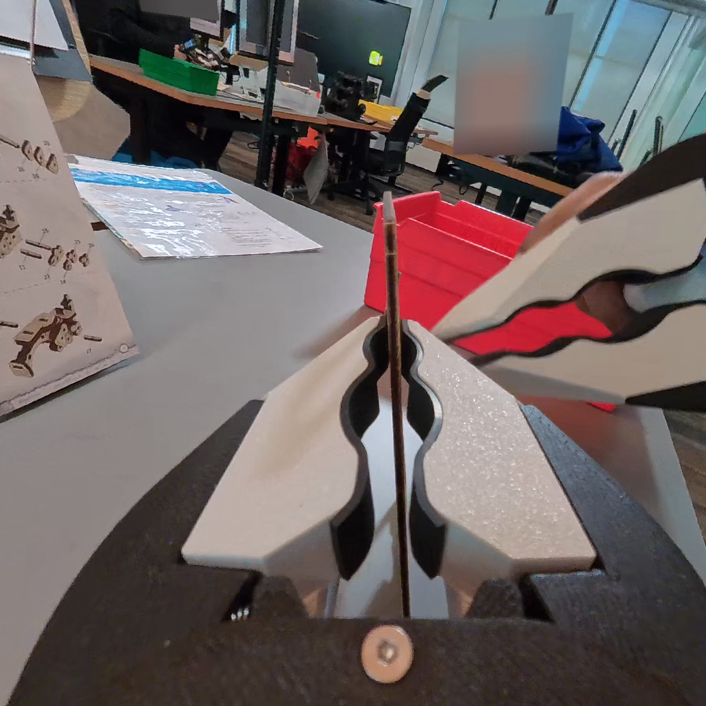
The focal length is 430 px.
the spot at x=541, y=617 z distance from camera (centimetres):
5.6
the spot at x=87, y=466 vs the spot at x=690, y=350 farther:
spot at x=87, y=466
lens-to-spot at x=201, y=45 distance (centimetres):
260.9
the spot at x=189, y=268 to the spot at x=98, y=603 dist (centimetres):
40.8
the spot at x=189, y=268 z-depth (centimetres):
43.5
sensor-to-spot at x=98, y=603 distance (centimetres):
6.2
camera-to-spot at x=627, y=586 distance (centimetres):
5.7
